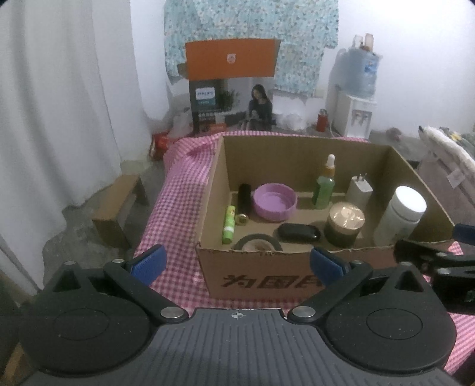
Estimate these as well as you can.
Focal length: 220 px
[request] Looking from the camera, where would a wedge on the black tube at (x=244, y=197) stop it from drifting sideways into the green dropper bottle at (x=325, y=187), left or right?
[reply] Right.
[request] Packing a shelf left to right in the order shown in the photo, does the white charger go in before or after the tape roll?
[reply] After.
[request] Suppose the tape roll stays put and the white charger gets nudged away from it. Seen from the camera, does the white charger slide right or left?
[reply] Right.
